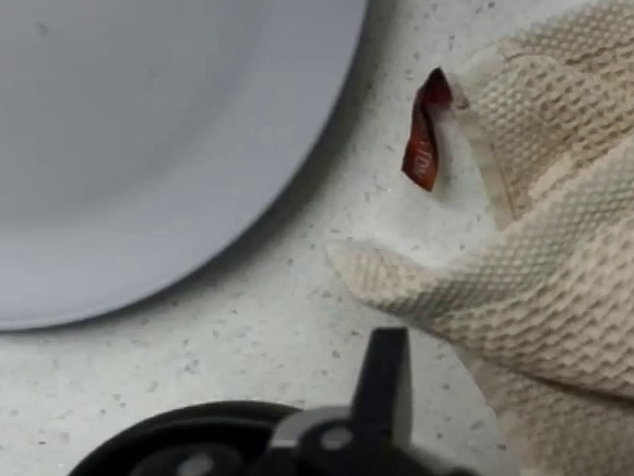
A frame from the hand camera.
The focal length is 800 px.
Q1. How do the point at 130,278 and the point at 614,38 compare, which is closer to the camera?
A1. the point at 614,38

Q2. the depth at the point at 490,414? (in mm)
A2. 276 millimeters

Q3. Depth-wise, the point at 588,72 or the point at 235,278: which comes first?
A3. the point at 588,72

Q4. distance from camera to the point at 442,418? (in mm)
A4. 280 millimeters

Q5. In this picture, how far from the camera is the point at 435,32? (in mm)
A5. 258 millimeters

